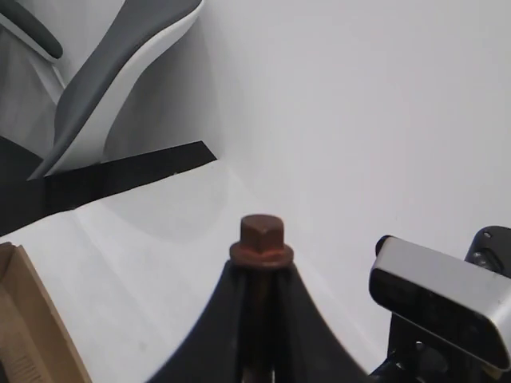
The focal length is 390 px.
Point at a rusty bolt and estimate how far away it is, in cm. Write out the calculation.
Location: (261, 249)
Opposite edges: (261, 215), (261, 268)
Apparent size = 268 - 215 = 53 px
Actual size ≈ 1.5 cm
Distance from the camera = focal length × actual size / apparent size = 390 × 1.5 / 53 = 11.0 cm
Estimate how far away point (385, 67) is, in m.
0.49
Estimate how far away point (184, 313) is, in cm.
43.7
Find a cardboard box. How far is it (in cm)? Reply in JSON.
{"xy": [37, 351], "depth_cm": 32.1}
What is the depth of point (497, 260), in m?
0.18
